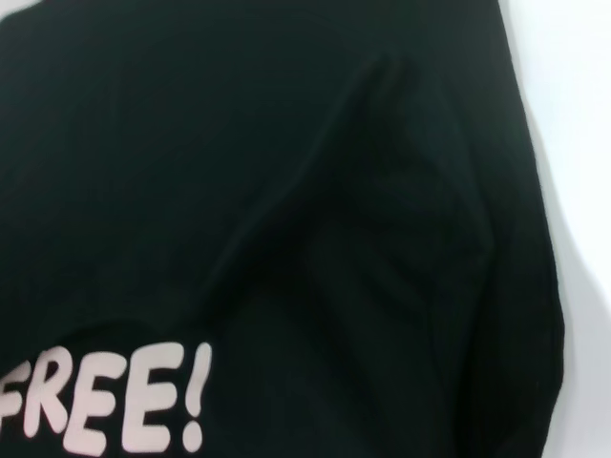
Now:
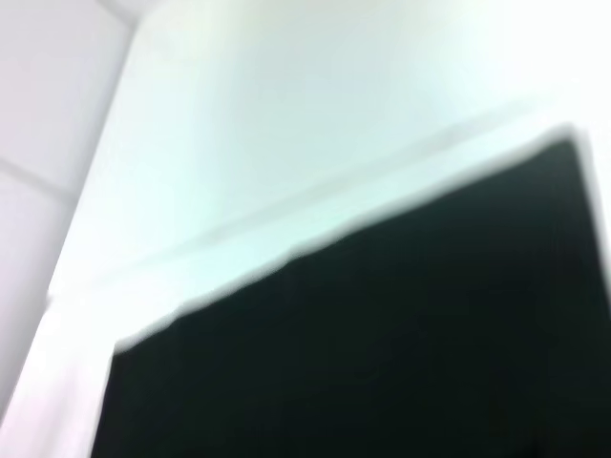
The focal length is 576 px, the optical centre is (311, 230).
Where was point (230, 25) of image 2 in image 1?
out of view
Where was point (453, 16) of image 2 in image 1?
out of view
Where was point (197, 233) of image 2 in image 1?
out of view
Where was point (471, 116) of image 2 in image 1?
out of view
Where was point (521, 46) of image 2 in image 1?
out of view
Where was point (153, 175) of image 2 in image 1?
out of view
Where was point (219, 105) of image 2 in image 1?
out of view
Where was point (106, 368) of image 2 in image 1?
out of view
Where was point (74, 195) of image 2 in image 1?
out of view
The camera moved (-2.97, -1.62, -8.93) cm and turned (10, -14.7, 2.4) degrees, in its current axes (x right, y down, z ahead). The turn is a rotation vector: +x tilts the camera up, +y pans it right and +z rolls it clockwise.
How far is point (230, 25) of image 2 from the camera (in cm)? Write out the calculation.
Match in image 1: out of view, so can't triangulate
Estimated depth ≈ 86.8 cm
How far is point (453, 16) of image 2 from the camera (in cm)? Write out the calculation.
Match in image 1: out of view, so can't triangulate
Estimated depth ≈ 51.8 cm
